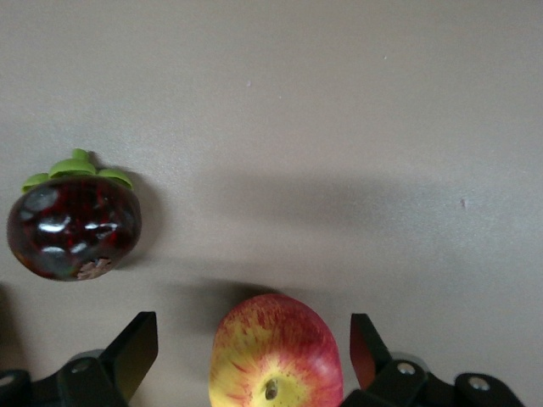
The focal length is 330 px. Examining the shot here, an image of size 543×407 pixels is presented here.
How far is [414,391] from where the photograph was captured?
0.094m

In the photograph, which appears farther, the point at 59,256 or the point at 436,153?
the point at 436,153

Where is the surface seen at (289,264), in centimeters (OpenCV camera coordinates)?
(1.0, 3.8, 21.4)

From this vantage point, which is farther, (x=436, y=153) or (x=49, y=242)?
(x=436, y=153)

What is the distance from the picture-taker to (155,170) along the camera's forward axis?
20.3 centimetres

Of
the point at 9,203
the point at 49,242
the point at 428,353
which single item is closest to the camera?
the point at 49,242

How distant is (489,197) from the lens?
8.66 inches

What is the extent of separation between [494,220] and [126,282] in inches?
9.70

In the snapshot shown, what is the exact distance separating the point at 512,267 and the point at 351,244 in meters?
0.115

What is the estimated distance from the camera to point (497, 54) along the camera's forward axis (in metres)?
0.214

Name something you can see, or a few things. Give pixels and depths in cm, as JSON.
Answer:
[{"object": "apple", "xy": [276, 352], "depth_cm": 15.2}, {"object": "glossy dark mangosteen", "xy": [74, 225], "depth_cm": 15.3}]

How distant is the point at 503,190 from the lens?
220mm

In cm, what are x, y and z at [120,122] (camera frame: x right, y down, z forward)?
(-9.4, -5.2, 20.0)

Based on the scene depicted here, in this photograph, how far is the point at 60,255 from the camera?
15.4 centimetres

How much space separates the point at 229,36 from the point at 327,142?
0.293 feet

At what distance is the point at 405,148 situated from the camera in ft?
0.702

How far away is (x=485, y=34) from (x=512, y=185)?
101 millimetres

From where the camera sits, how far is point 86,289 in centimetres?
20.6
